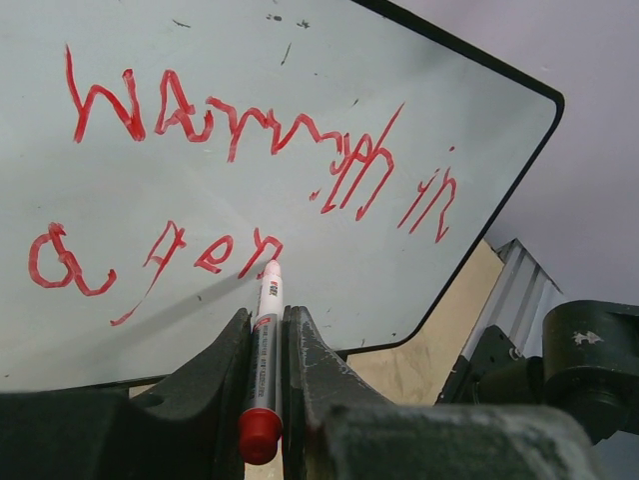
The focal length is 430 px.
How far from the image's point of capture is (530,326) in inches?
20.78

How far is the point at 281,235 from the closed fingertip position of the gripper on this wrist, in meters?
0.071

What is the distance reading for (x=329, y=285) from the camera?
25.6 centimetres

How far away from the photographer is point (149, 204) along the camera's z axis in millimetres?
166

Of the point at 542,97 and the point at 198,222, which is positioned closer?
the point at 198,222

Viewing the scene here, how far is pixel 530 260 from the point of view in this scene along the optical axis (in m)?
0.620

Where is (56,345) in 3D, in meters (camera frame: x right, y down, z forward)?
(-0.116, 0.047, 0.182)

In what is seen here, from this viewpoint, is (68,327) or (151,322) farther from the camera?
(151,322)

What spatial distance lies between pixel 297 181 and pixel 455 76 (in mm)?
92

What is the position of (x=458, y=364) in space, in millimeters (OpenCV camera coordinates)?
(133, 119, 415)

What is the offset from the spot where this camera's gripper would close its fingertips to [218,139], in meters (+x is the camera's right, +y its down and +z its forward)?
(-0.024, -0.064, 0.018)

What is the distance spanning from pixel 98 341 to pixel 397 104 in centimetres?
17.7

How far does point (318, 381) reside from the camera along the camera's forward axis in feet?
0.272

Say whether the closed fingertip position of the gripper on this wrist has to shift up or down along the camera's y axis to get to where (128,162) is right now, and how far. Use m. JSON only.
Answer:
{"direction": "up", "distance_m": 0.054}

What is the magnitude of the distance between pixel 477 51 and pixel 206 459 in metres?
0.213

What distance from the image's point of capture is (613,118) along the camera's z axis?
1.648ft

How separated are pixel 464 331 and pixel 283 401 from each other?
16.57 inches

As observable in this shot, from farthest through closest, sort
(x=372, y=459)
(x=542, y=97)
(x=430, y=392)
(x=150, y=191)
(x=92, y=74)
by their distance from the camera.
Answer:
(x=430, y=392) → (x=542, y=97) → (x=150, y=191) → (x=92, y=74) → (x=372, y=459)

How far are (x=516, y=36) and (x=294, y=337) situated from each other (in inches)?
21.39

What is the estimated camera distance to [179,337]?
0.219 metres

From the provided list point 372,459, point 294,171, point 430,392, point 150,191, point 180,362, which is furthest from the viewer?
point 430,392

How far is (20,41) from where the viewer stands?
116 mm

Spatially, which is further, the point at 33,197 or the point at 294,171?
the point at 294,171

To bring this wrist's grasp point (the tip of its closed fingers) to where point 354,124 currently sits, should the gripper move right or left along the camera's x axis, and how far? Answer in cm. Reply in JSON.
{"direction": "right", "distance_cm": 3.1}

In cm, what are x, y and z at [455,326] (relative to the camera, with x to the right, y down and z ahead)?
(14.0, 8.9, 44.9)

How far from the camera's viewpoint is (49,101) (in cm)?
12.8

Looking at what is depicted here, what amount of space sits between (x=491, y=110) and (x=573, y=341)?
0.601ft
